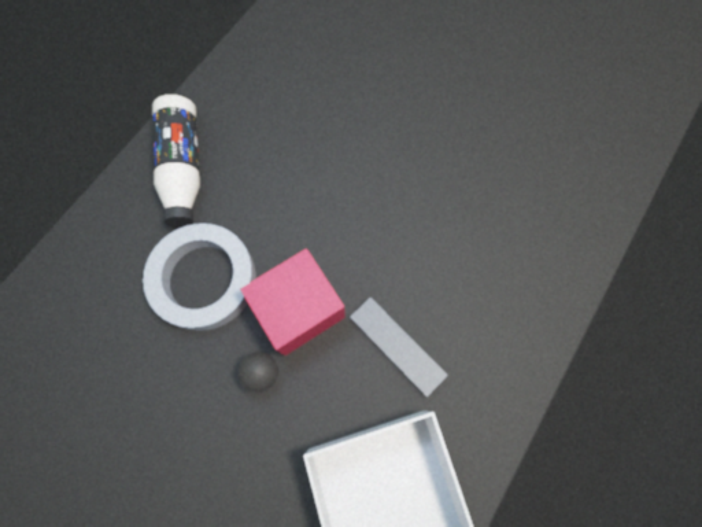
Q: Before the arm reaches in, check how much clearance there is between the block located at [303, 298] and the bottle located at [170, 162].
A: About 0.11 metres
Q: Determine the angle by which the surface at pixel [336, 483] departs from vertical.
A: About 90°
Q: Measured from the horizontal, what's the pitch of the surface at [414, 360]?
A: About 0°
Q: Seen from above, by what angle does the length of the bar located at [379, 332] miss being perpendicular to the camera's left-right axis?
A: About 44°
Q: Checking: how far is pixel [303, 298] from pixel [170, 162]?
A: About 0.21 metres
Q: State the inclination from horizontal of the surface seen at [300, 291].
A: About 0°
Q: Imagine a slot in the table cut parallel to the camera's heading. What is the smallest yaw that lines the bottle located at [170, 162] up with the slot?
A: About 9°
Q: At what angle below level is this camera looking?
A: About 73°
